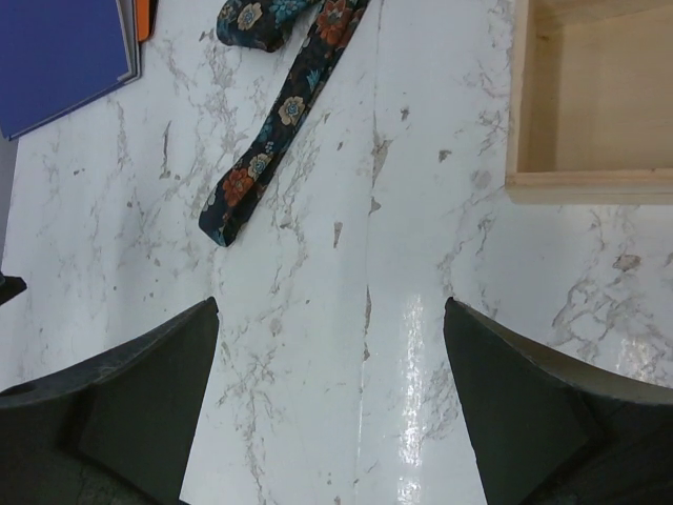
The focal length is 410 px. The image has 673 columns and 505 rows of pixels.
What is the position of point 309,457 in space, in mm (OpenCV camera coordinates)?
(-19, 155, 312)

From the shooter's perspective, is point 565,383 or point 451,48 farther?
point 451,48

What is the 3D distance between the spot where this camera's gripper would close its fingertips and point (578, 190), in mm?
153

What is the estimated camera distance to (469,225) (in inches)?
10.70

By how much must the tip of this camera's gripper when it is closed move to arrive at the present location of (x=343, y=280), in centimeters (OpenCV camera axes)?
(0.9, 0.0, 16.5)

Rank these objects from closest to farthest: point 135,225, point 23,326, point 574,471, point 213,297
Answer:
point 574,471 < point 213,297 < point 135,225 < point 23,326

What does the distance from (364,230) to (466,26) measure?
161 millimetres

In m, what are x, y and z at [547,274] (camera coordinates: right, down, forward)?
(0.128, 0.012, 0.246)

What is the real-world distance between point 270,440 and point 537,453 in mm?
288

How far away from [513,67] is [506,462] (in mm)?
203

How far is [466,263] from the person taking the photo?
0.270 meters

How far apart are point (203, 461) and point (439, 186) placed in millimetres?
310

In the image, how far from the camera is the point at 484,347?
110 millimetres

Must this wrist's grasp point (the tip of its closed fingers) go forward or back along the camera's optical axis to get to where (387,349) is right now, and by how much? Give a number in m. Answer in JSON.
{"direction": "forward", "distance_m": 0.142}

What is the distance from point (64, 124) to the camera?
0.549 m

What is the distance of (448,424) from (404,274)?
0.337 ft

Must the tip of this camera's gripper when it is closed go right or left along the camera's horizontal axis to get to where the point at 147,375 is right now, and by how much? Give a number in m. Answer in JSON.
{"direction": "left", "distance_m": 0.041}

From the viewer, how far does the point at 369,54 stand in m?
0.324

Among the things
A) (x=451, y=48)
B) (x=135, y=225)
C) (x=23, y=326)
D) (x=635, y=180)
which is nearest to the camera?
(x=635, y=180)

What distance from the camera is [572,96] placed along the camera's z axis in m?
0.246

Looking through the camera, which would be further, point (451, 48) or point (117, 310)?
point (117, 310)

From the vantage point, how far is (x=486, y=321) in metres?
0.119

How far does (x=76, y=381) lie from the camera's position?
3.15 inches

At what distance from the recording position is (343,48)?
33.5 centimetres

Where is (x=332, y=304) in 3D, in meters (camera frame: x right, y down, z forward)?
(-0.001, 0.039, 0.316)
